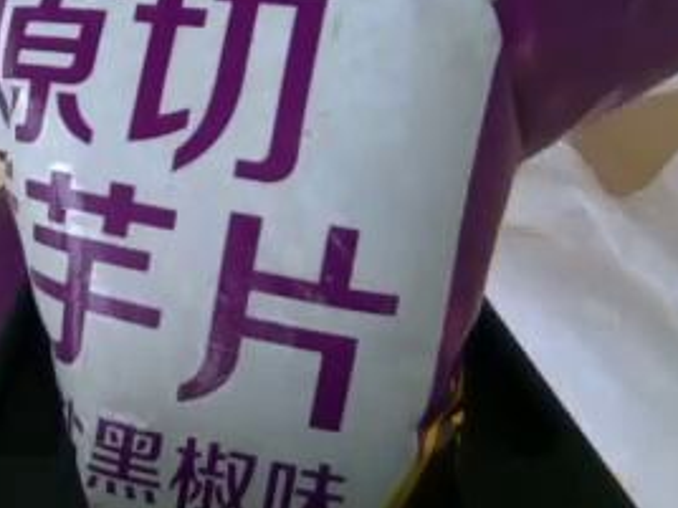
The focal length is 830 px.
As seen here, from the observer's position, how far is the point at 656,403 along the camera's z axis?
31.1cm

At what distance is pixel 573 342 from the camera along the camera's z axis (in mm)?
324

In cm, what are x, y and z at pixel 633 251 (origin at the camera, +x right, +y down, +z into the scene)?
(10.2, -0.1, 32.1)

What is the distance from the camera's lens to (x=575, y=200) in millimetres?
326

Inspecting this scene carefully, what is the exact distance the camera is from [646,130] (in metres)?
0.323

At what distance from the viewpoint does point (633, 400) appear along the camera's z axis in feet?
1.031

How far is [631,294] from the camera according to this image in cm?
31.8

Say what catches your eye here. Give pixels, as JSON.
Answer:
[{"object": "chip bag", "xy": [203, 165]}]

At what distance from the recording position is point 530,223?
1.062 ft

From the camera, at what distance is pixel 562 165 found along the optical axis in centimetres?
33.1
